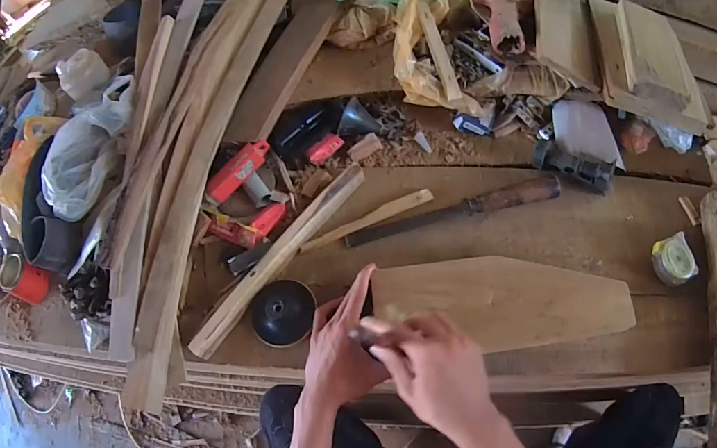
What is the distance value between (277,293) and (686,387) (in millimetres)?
794

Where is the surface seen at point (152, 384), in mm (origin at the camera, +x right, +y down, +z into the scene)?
(-285, 207, 506)

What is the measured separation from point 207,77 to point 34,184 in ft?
1.254

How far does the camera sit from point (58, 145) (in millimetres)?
623

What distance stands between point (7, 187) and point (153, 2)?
470 mm

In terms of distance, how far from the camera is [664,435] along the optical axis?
457mm

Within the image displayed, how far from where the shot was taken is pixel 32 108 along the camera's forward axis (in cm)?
76.4

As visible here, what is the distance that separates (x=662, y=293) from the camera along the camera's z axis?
1.573 ft

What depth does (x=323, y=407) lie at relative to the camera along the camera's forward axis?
1.437 feet

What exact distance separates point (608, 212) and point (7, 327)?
1100mm

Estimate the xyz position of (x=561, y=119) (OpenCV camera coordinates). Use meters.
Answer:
(0.313, -0.174, 0.607)

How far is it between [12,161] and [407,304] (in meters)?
0.790

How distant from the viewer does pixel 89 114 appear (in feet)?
2.077

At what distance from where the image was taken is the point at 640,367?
0.447 meters

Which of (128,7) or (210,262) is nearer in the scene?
(210,262)

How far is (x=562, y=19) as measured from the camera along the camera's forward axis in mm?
607

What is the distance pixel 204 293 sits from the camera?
58.8 centimetres

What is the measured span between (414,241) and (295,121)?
0.902 ft

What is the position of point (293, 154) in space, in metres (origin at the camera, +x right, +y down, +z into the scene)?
(-0.100, -0.108, 0.652)
